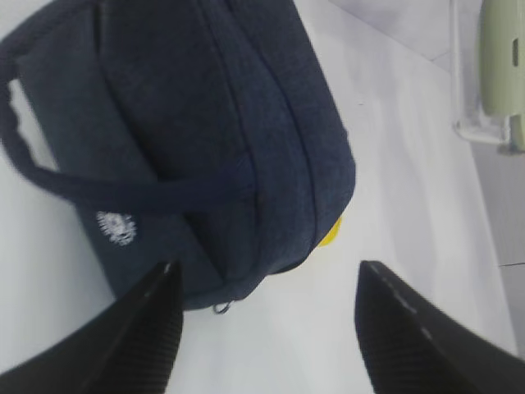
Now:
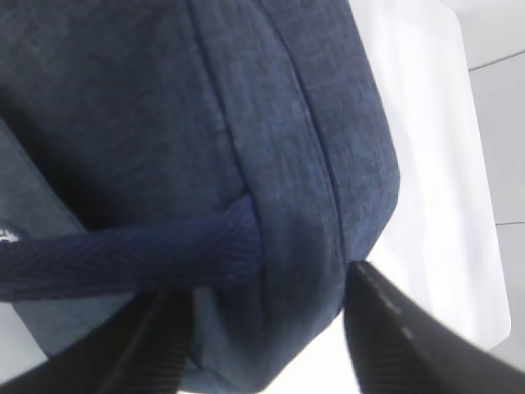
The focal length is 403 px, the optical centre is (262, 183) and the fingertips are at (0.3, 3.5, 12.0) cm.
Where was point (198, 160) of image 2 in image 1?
[224, 137]
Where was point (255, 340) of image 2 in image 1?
[251, 230]
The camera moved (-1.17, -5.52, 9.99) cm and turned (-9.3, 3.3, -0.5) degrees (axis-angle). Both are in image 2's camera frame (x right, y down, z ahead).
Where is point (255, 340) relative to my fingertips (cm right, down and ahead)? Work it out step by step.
In image 1: (251, 230)
Lens distortion: small
Corrected for the turn = (251, 230) rotated by (9.3, -3.3, 0.5) degrees = (228, 164)
Disparity in y = 164 - 340 = -176 px
Pixels from centre = 164 - 183 = -19 px
Depth = (focal length * move down - pixels from centre * move ahead) / disparity = (403 * (-5.52) - (-19) * 9.99) / (-176) = (-2224.56 - (-189.81)) / (-176) = -2034.75 / (-176) = 11.6 cm
Right of the camera = (x - centre x) * depth / focal length = (255 - 262) * 11.6 / 403 = -0.2 cm
Down from the camera = (y - centre y) * depth / focal length = (340 - 183) * 11.6 / 403 = 4.5 cm
Offset = (right, down, depth) - fingertips = (-0.2, 4.5, 11.6) - (0.3, 3.5, 12.0) = (-0.5, 1.0, -0.4) cm
Between the fingers? yes
